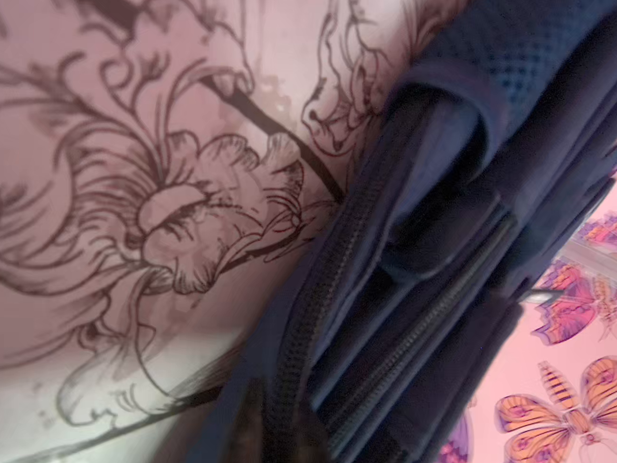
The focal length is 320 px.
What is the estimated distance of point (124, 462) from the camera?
0.326 feet

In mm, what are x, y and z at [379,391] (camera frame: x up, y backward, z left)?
(-52, -119, -24)

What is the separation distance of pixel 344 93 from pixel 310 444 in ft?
0.275

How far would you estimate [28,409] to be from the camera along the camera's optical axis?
2.56 inches

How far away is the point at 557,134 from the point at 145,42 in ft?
0.410

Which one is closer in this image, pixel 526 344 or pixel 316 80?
pixel 316 80

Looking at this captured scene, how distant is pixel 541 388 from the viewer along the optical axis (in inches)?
26.13

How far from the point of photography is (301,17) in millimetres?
70

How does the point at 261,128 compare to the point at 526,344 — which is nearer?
the point at 261,128

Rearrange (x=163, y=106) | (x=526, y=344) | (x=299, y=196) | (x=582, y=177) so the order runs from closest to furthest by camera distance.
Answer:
(x=163, y=106) < (x=299, y=196) < (x=582, y=177) < (x=526, y=344)

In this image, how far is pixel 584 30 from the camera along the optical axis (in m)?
0.106

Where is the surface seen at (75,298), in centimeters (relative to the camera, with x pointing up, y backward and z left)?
(-1.3, -6.1, 4.8)

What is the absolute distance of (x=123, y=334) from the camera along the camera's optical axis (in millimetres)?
75

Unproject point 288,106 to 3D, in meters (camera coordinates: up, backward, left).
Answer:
(0.030, -0.079, 0.006)

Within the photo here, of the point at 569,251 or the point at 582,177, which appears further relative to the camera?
the point at 569,251

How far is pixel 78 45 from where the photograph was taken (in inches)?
1.68

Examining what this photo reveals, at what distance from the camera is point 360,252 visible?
3.47 inches

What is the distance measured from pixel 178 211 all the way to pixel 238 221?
0.019 metres

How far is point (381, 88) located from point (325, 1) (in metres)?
0.038

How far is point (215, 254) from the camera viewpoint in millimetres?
85

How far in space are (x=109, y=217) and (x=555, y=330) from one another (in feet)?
2.710

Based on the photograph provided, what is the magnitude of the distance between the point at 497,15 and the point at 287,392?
114 millimetres

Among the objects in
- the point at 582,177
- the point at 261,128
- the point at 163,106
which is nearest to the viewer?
the point at 163,106
